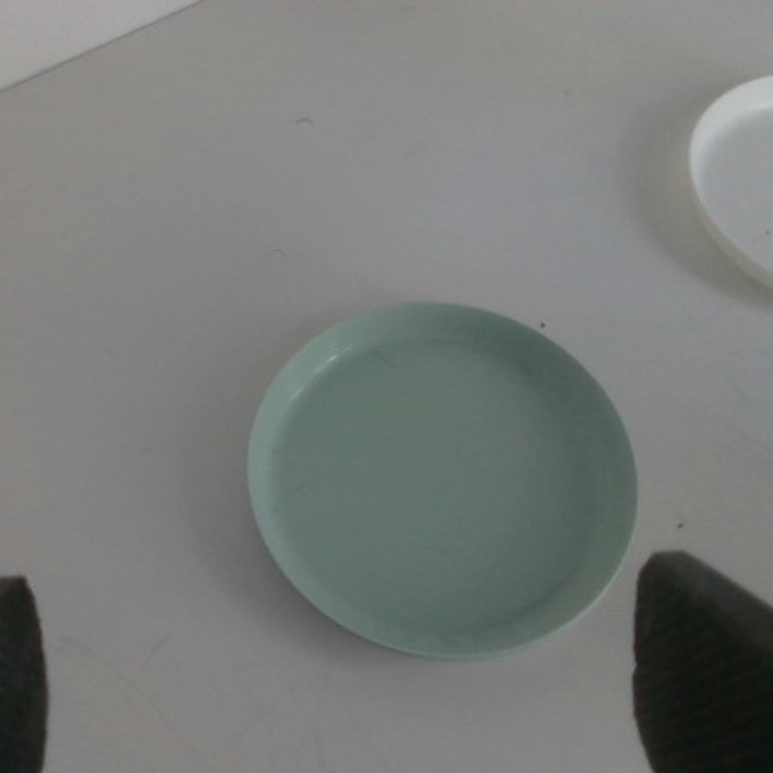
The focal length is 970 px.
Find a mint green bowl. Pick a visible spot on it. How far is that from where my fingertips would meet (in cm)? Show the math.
Where the fingertips would meet: pixel (347, 640), depth: about 11.9 cm
Mint green bowl: pixel (443, 473), depth: about 50.8 cm
Ahead = object depth - fingertip depth = 50.8 - 11.9 = 38.9 cm
Right of the fingertips: about 6.3 cm
Down from the fingertips: about 1.4 cm
Distance = sqrt(ahead^2 + right^2 + down^2) = sqrt(38.9^2 + 6.3^2 + 1.4^2) = 39.4 cm
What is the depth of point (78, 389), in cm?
53.3
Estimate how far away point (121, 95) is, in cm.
67.0
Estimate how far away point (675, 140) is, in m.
0.657
